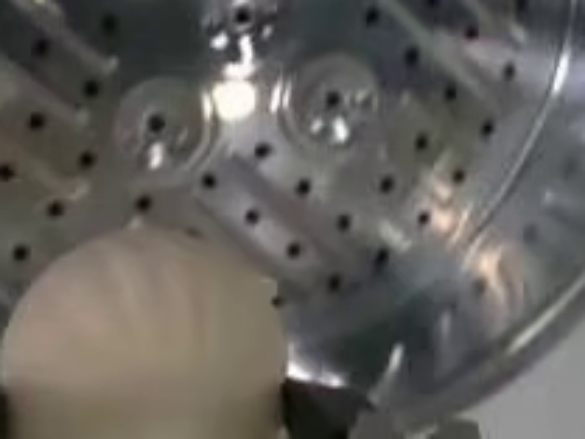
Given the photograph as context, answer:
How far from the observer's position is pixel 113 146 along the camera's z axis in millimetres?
353

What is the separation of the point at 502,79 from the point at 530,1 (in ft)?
0.109

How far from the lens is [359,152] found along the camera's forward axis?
1.278 ft

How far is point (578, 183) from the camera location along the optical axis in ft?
1.255

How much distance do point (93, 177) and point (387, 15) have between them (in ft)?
0.439

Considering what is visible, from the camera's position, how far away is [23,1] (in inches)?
12.85

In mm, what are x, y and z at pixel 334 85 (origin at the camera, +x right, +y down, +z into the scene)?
(15, -54, 378)

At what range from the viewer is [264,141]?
37.5 cm

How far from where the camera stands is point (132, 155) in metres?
0.357

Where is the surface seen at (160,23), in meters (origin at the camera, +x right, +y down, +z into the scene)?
(-0.051, -0.074, 0.347)

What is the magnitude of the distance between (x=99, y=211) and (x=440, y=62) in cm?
15.2

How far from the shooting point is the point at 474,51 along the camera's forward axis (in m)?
0.398

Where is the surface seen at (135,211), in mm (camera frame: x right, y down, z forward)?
(-63, -3, 363)

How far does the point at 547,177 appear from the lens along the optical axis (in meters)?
0.399

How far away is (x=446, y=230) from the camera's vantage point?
410 millimetres
